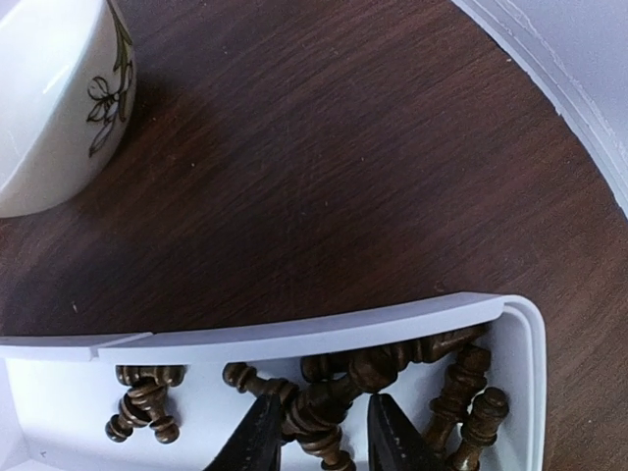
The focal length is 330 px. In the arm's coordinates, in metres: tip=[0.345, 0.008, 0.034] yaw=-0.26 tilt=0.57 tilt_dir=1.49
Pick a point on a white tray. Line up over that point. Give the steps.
White tray: pixel (62, 392)
Spot straight below the gripper: (325, 405)
Offset right in the picture ≈ -0.140 m
Offset up in the picture ≈ -0.022 m (as if seen from straight overhead; perspective puts the point's pixel above the landing spot)
Picture right, in the arm's axes = (cos(yaw), sin(yaw)) = (cos(-0.26), sin(-0.26)) = (0.966, -0.257)
Picture up, in the arm's axes = (-sin(yaw), cos(yaw)) = (0.257, 0.966)
Move = offset right × picture right + offset up × picture up = -0.140 × (0.966, -0.257) + (-0.022) × (0.257, 0.966) = (-0.141, 0.015) m
Goal = tip + move = (0.345, 0.008) + (-0.141, 0.015) = (0.204, 0.023) m
Length of the move = √((-0.141)² + 0.015²) = 0.142 m
Lined up already (within 0.02 m)? 0.142 ≥ 0.02, so no
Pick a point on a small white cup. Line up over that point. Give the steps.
Small white cup: pixel (66, 49)
Spot straight below the gripper: (325, 405)
Offset right in the picture ≈ -0.077 m
Offset up in the picture ≈ 0.112 m
Picture right, in the arm's axes = (cos(yaw), sin(yaw)) = (cos(-0.26), sin(-0.26)) = (0.966, -0.257)
Picture up, in the arm's axes = (-sin(yaw), cos(yaw)) = (0.257, 0.966)
Move = offset right × picture right + offset up × picture up = -0.077 × (0.966, -0.257) + 0.112 × (0.257, 0.966) = (-0.046, 0.128) m
Goal = tip + move = (0.345, 0.008) + (-0.046, 0.128) = (0.299, 0.136) m
Length of the move = √((-0.046)² + 0.128²) = 0.136 m
Lined up already (within 0.02 m)? 0.136 ≥ 0.02, so no
